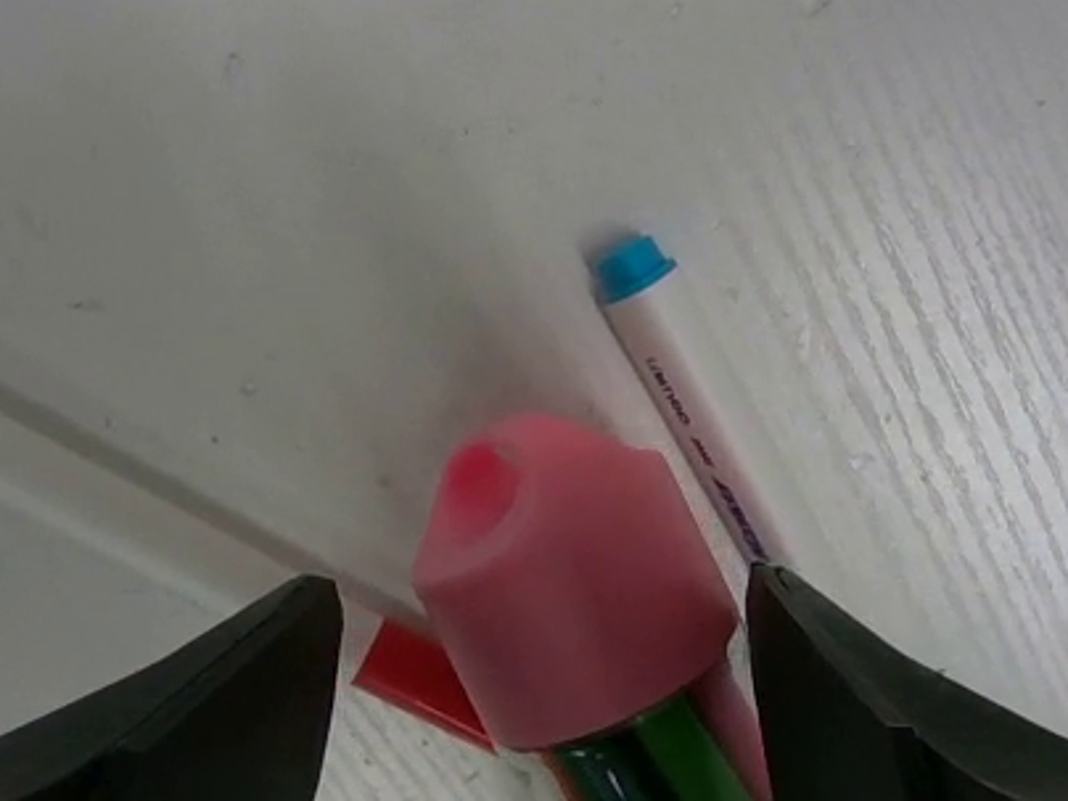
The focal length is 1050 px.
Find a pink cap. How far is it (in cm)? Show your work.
Pixel: (569, 585)
Opposite edges: (492, 430), (635, 716)
Size in the image = sqrt((635 - 492)**2 + (716 - 430)**2) = 320 px
Actual size ~ 4.3 cm
Depth = focal length * actual size / size in the image = 1050 * 4.3 / 320 = 14.1 cm
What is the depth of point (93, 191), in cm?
16.4
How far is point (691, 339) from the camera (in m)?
0.163
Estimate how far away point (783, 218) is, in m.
0.167
